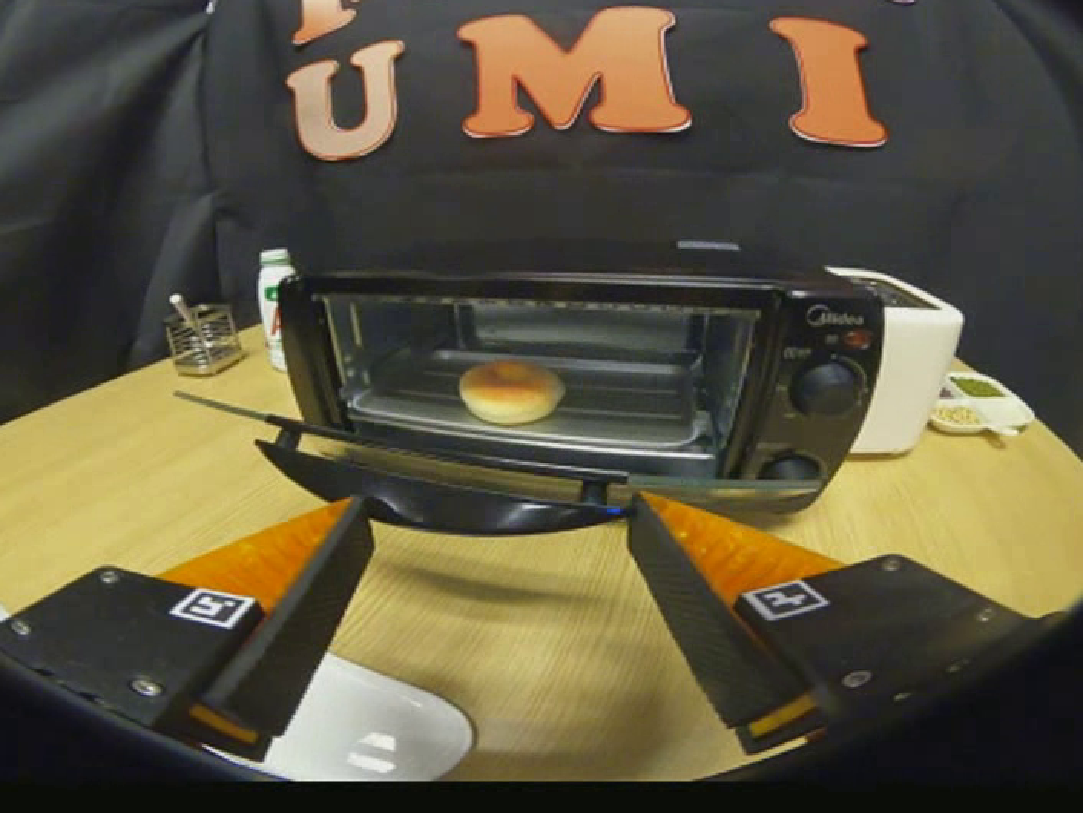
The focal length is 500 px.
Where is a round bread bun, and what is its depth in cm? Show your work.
Pixel: (508, 391)
Edges: (459, 392), (563, 392)
Apparent size = 563 − 459 = 104 px
Actual size ≈ 6.6 cm
Distance = focal length × actual size ÷ apparent size = 500 × 6.6 ÷ 104 = 31.7 cm
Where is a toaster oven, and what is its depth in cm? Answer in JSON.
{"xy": [753, 414], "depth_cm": 22.6}
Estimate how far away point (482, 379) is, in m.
0.319
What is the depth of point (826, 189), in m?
0.623
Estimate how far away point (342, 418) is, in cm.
31.2
